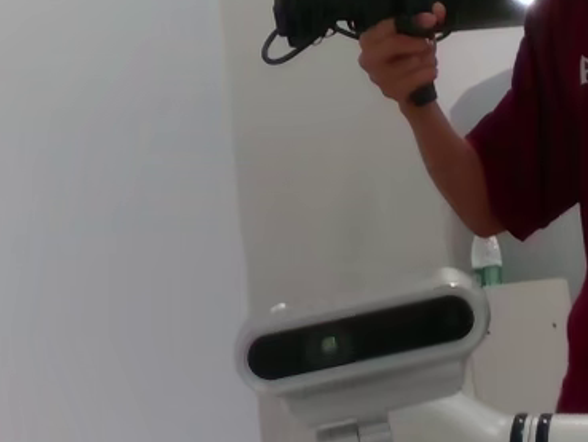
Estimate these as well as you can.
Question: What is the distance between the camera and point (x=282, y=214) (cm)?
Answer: 171.6 centimeters

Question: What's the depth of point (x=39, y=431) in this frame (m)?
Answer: 0.739 meters

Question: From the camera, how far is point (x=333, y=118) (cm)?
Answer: 175.0 centimeters

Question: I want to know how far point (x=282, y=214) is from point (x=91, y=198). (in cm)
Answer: 97.9 centimeters

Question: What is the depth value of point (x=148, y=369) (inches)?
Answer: 29.6 inches

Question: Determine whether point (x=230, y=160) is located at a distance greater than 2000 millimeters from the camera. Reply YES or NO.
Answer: NO

